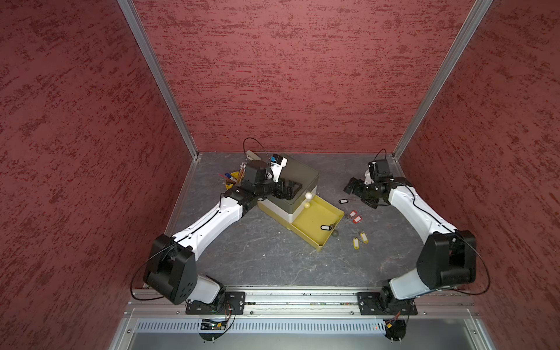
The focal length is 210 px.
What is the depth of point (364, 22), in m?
0.757
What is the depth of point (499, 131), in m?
0.672
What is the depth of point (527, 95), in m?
0.595
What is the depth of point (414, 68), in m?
0.895
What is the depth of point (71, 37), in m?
0.547
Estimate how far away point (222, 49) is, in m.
0.827
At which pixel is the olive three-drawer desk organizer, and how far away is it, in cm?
(285, 211), 82.9 cm
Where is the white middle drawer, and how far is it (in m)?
(274, 206), 0.851 m
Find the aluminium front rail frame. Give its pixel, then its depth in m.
(267, 310), 0.744 m
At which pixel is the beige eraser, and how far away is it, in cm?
(250, 155), 118.4 cm
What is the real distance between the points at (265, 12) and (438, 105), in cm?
81.9
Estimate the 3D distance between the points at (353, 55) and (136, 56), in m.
0.834
